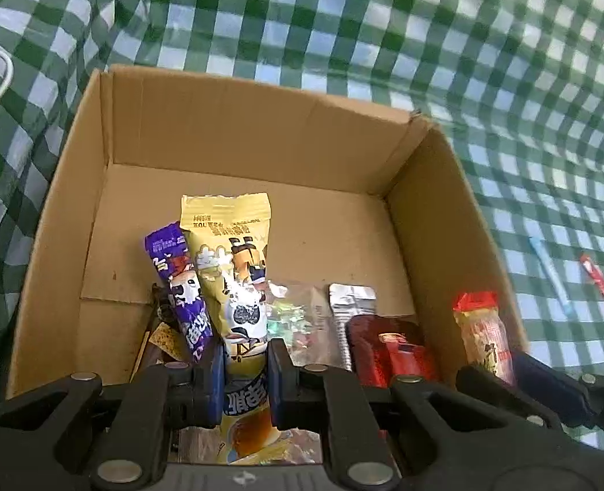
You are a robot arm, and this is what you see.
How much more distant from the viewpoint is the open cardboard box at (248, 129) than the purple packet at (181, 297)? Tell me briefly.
About 0.09m further away.

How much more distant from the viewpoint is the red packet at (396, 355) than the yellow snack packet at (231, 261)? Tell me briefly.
About 0.15m further away.

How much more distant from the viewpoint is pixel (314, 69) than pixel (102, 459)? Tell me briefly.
About 0.47m further away.

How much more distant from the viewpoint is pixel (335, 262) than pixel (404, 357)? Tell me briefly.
About 0.06m further away.

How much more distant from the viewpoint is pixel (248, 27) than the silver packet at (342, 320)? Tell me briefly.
About 0.16m further away.

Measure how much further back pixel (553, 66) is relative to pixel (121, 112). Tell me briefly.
Roughly 0.24m.

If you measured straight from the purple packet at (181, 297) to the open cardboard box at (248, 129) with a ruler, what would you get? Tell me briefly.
Roughly 0.15m in a straight line.

